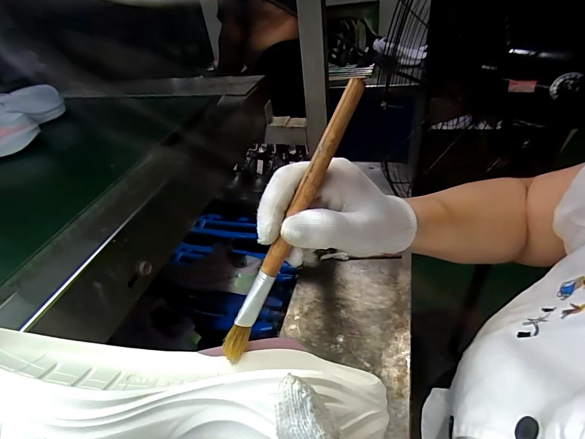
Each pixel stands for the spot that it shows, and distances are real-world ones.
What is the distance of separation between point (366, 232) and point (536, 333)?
145 millimetres

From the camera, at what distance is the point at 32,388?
5.19 inches

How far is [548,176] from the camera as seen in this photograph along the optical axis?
1.087 feet

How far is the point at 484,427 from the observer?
23.1cm

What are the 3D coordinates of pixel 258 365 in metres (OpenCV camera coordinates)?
(-0.024, 0.100, 0.228)

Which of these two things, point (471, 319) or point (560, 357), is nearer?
point (560, 357)

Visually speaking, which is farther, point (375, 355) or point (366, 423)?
point (375, 355)

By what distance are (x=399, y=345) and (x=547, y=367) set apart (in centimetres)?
39.2

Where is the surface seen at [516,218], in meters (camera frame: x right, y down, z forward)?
(0.209, -0.001, 0.310)

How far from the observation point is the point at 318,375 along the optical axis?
17.1 cm

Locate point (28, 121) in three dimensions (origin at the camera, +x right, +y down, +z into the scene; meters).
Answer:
(-0.391, -0.145, 0.494)

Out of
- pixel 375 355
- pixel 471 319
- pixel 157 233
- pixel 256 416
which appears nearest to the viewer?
pixel 256 416

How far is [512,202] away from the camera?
31.4 centimetres

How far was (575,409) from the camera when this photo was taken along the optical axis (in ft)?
0.56

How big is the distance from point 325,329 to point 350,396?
1.576 ft

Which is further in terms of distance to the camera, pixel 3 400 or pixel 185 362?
pixel 185 362

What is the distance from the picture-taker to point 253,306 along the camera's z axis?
0.21 m

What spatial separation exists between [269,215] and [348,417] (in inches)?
4.56

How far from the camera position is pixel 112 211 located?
34.4cm

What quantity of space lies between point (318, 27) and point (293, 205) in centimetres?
47.1

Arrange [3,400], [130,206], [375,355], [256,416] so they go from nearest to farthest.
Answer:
[3,400], [256,416], [130,206], [375,355]

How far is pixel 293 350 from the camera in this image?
0.24 metres

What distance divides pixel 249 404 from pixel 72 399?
3.00 inches
